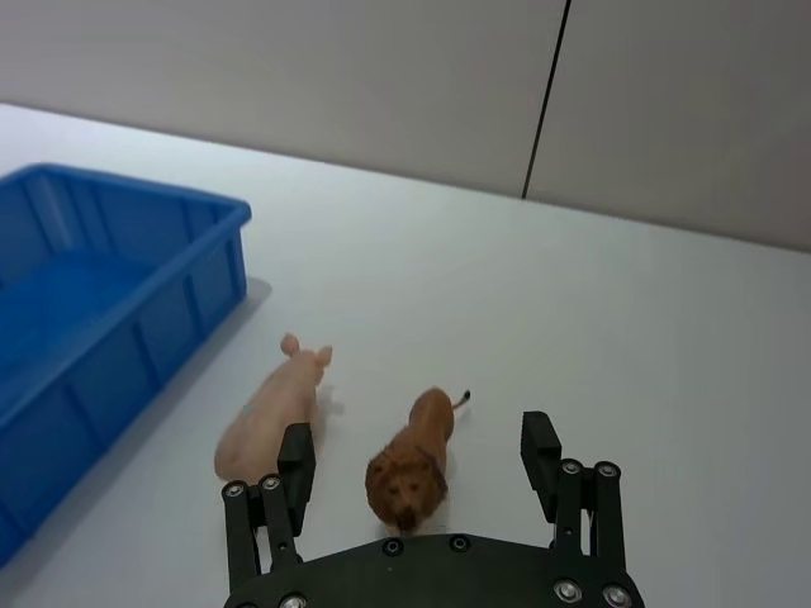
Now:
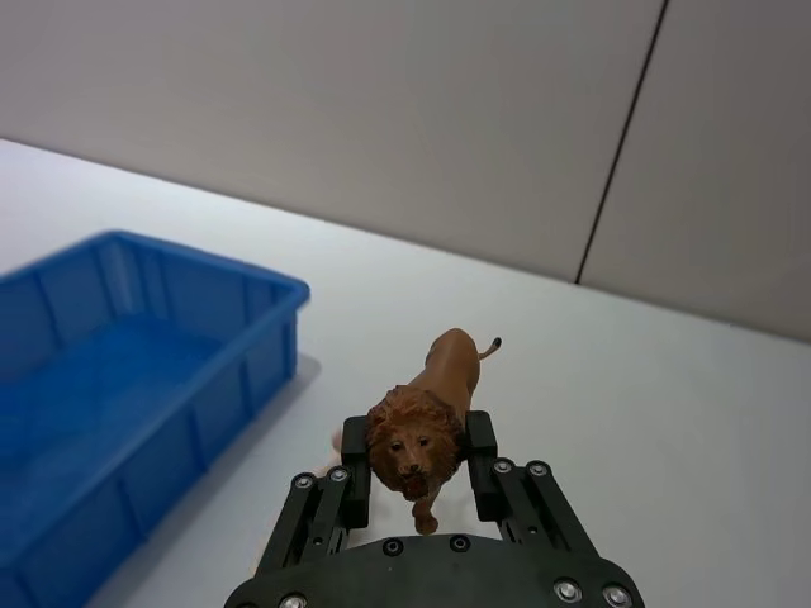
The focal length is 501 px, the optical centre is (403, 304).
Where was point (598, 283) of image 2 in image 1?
[544, 196]
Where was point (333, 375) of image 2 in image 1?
[284, 295]
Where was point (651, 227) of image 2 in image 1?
[590, 136]
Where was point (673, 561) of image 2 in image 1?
[605, 429]
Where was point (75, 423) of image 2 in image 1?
[23, 355]
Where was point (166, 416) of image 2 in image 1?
[111, 327]
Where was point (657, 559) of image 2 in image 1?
[591, 429]
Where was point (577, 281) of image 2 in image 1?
[523, 196]
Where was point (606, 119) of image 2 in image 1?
[540, 26]
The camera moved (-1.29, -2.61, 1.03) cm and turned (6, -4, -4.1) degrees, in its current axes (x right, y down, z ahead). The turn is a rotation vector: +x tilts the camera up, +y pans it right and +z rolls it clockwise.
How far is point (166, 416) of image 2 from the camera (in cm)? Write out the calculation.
Match in image 1: (111, 327)
Lens distortion: small
With the camera's turn undone = (111, 327) rotated by (-6, 4, 4.1) degrees = (151, 359)
Disparity in y = 359 - 416 = -57 px
Pixels from centre = 359 - 304 = 55 px
Depth = (focal length * move down - pixels from centre * move ahead) / disparity = (501 * (-2.61) - 55 * 1.03) / (-57) = (-1307.61 - 56.65) / (-57) = -1364.26 / (-57) = 23.9 cm
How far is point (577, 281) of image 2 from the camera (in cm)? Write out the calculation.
Match in image 1: (523, 196)
Lens distortion: small
With the camera's turn undone = (523, 196) rotated by (-6, 4, 4.1) degrees = (564, 258)
Disparity in y = 258 - 281 = -23 px
Pixels from centre = 258 - 304 = -46 px
Depth = (focal length * move down - pixels from centre * move ahead) / disparity = (501 * (-2.61) - (-46) * 1.03) / (-23) = (-1307.61 - (-47.38)) / (-23) = -1260.23 / (-23) = 54.8 cm
